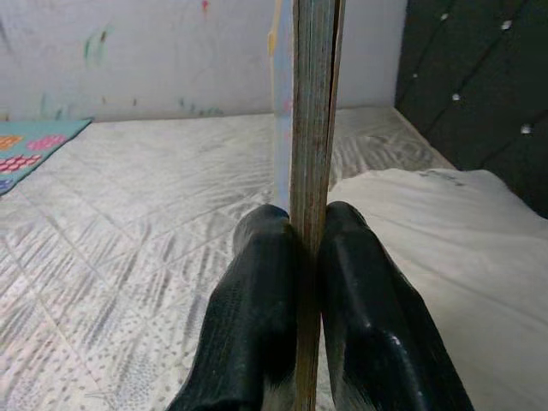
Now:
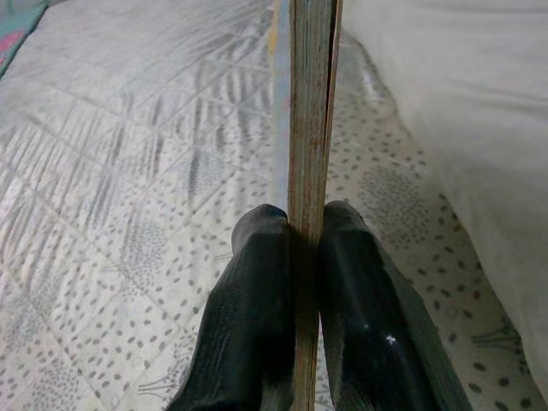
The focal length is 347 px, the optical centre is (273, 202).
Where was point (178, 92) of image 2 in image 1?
[190, 236]
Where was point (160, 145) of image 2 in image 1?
[166, 281]
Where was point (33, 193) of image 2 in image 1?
[36, 296]
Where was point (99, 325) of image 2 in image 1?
out of view
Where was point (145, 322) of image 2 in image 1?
out of view
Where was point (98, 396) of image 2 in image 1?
out of view
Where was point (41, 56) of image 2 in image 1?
[74, 164]
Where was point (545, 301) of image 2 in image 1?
out of view
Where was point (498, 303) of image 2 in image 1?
out of view
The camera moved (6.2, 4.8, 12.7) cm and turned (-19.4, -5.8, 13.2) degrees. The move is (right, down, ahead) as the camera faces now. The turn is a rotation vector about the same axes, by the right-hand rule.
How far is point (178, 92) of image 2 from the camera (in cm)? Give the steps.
In image 1: (190, 236)
Lens distortion: small
Corrected for the turn = (190, 236) rotated by (19.4, 5.8, -13.2) degrees = (222, 132)
Parallax in x = 222 - 178 = 44 px
Pixels from centre = 222 - 273 = -51 px
Depth = (focal length × move right - pixels from centre × move ahead) / parallax = (347 × 6.2 - (-51) × 12.7) / 44 = (2151.4 - (-647.7)) / 44 = 2799.1 / 44 = 63.6 cm
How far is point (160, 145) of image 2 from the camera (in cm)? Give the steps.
In image 1: (166, 281)
Lens distortion: small
Corrected for the turn = (166, 281) rotated by (19.4, 5.8, -13.2) degrees = (212, 180)
Parallax in x = 212 - 160 = 52 px
Pixels from centre = 212 - 273 = -61 px
Depth = (focal length × move right - pixels from centre × move ahead) / parallax = (347 × 6.2 - (-61) × 12.7) / 52 = (2151.4 - (-774.7)) / 52 = 2926.1 / 52 = 56.3 cm
